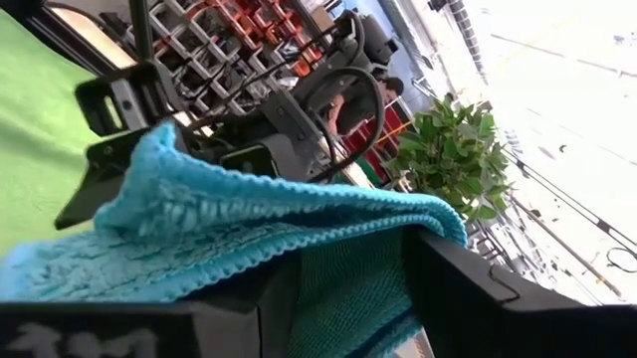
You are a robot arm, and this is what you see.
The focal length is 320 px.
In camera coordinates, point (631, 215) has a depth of 323.1 cm.
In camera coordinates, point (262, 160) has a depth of 23.1 cm.
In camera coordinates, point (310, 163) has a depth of 30.8 cm.
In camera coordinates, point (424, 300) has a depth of 8.8 cm.
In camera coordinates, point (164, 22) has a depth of 176.1 cm.
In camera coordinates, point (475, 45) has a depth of 418.8 cm.
